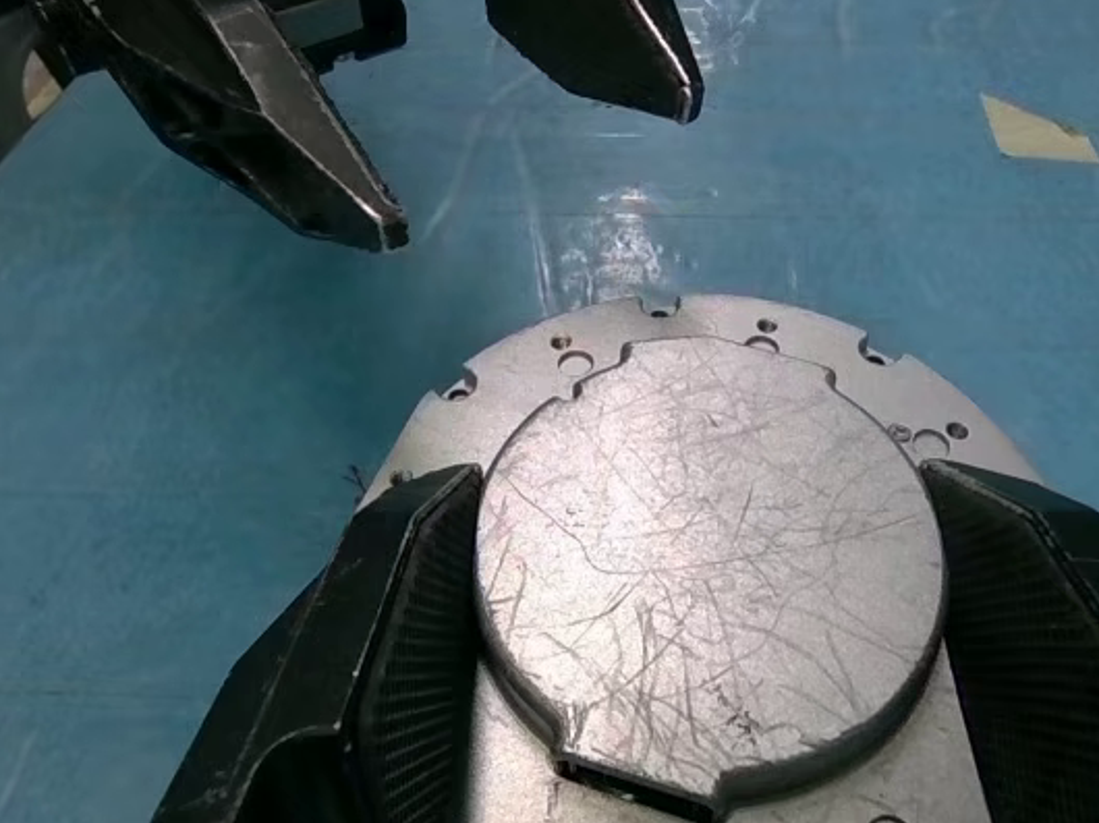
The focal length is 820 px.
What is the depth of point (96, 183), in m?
0.21
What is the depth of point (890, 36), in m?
0.25
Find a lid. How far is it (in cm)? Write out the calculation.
Position in the image: (703, 542)
Edges: (578, 383), (837, 762)
Size in pixels = √((837 − 578)² + (762 − 383)²) = 459 px
True size ≈ 5.2 cm
Depth = focal length × true size / size in pixels = 820 × 5.2 / 459 = 9.3 cm
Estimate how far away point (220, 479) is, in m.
0.16
